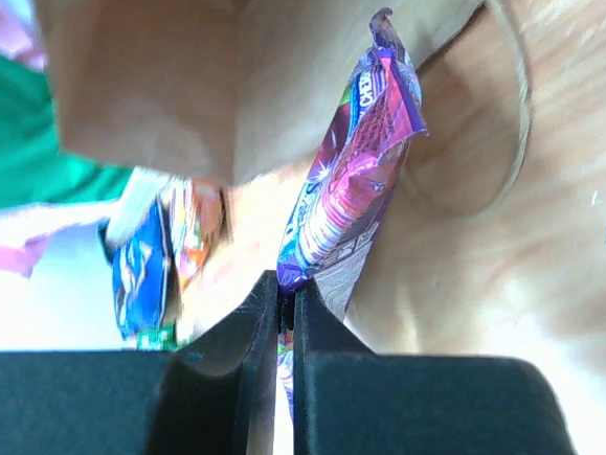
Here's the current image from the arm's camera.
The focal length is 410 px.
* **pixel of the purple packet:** (x=351, y=180)
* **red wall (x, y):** not in this picture
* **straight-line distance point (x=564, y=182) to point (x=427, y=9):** 12 centimetres
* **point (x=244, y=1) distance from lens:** 40 centimetres
